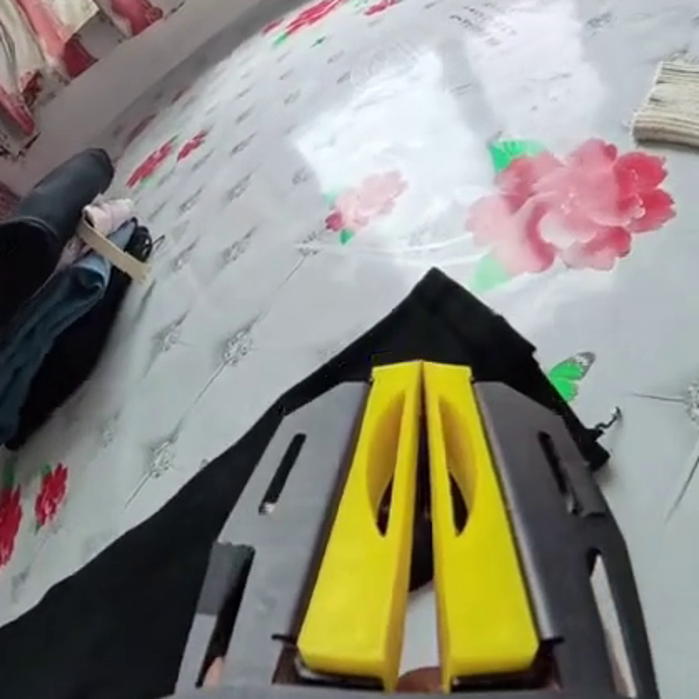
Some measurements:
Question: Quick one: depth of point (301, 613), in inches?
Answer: 2.5 in, roughly.

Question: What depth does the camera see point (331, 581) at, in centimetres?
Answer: It's roughly 6.8 cm from the lens.

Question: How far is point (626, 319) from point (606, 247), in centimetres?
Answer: Somewhere around 5.8 cm.

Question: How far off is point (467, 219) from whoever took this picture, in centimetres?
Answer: That's 34.3 cm.

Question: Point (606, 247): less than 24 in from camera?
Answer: Yes.

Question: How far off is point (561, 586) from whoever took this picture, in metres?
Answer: Close to 0.061 m.

